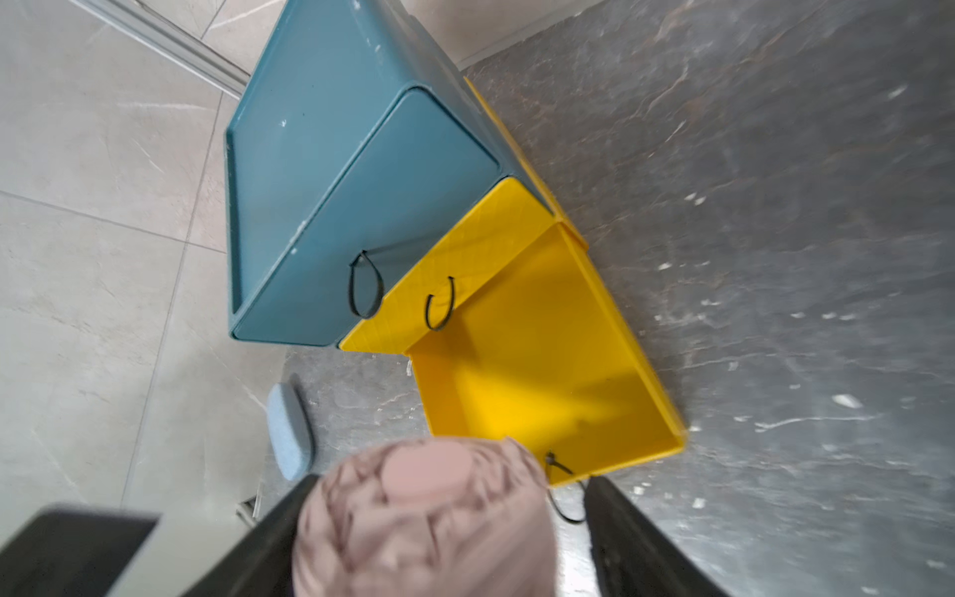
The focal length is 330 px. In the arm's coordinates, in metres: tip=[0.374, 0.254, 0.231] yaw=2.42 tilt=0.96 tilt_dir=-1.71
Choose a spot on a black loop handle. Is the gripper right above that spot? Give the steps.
Black loop handle: at (363, 255)
Where the gripper would land: (462, 489)
Error right in the picture: about -0.092 m
Error up in the picture: about 0.100 m
Picture right, in the arm's axes = (cos(yaw), sin(yaw)) = (cos(2.42), sin(2.42)) = (-0.751, 0.661)
Picture up, in the arm's axes = (-sin(yaw), cos(yaw)) = (-0.661, -0.751)
Move = error right * picture right + error up * picture up = -0.092 * (-0.751, 0.661) + 0.100 * (-0.661, -0.751) = (0.003, -0.136) m
New position = tip + move = (0.374, 0.254) + (0.003, -0.136) = (0.377, 0.118) m
Length of the move = sqrt(0.003^2 + (-0.136)^2) = 0.136 m
Lined up (within 0.02 m)? 0.136 >= 0.02, so no
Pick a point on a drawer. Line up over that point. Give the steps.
Drawer: at (509, 218)
Where the gripper would land: (462, 489)
Error right in the picture: about -0.033 m (measured parallel to the ground, though from here the point appears right of the landing spot)
Error up in the picture: about 0.133 m
Picture right, in the arm's axes = (cos(yaw), sin(yaw)) = (cos(2.42), sin(2.42)) = (-0.751, 0.661)
Picture up, in the arm's axes = (-sin(yaw), cos(yaw)) = (-0.661, -0.751)
Move = error right * picture right + error up * picture up = -0.033 * (-0.751, 0.661) + 0.133 * (-0.661, -0.751) = (-0.063, -0.122) m
New position = tip + move = (0.374, 0.254) + (-0.063, -0.122) = (0.311, 0.132) m
Length of the move = sqrt((-0.063)^2 + (-0.122)^2) = 0.137 m
Lined up before the move (within 0.02 m)? 0.137 >= 0.02, so no
